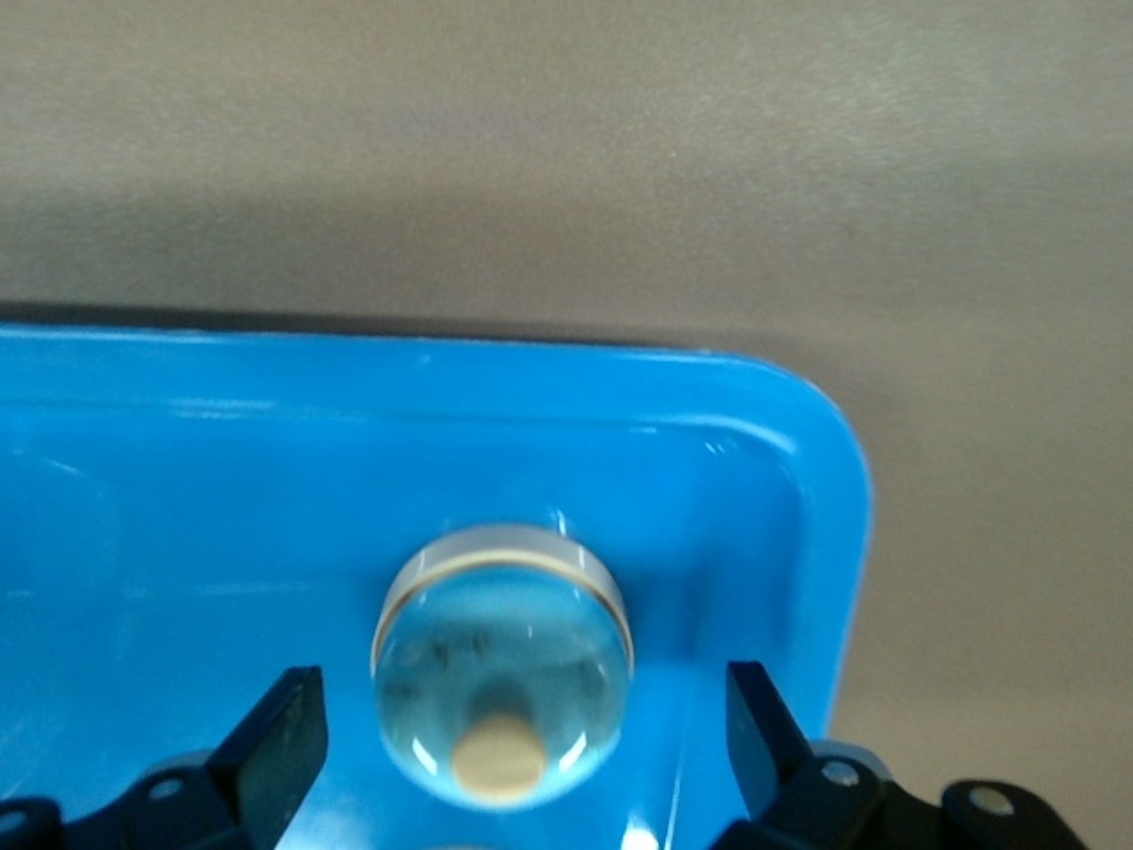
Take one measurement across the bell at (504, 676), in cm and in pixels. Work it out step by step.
Real size ≈ 6.1 cm
Opposite edges: (480, 527), (526, 805)
Apparent size = √((526 − 480)² + (805 − 527)²) = 282 px
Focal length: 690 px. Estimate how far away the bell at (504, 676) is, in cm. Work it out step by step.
Distance = focal length × real size ÷ apparent size = 690 × 6.1 ÷ 282 = 14.9 cm
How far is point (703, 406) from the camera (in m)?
0.131
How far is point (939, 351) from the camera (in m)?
0.162
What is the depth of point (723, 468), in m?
0.165
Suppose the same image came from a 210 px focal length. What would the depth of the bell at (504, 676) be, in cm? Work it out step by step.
Distance = focal length × real size ÷ apparent size = 210 × 6.1 ÷ 282 = 4.5 cm
